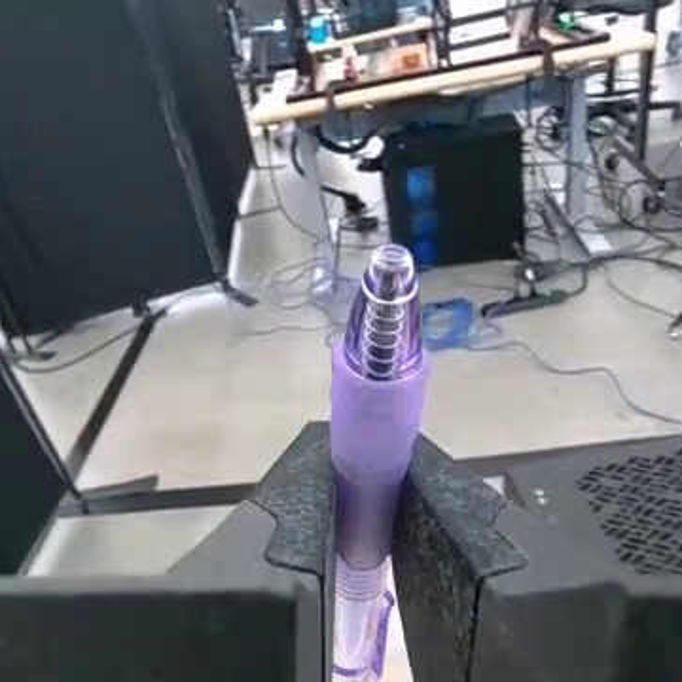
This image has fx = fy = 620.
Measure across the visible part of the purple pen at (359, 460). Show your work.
Physical size ~ 1.1 cm
Opposite edges: (333, 458), (408, 464)
Apparent size = sqrt((408 - 333)**2 + (464 - 458)**2) = 75 px
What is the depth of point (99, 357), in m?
2.41
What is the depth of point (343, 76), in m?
2.06
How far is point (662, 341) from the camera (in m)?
1.73
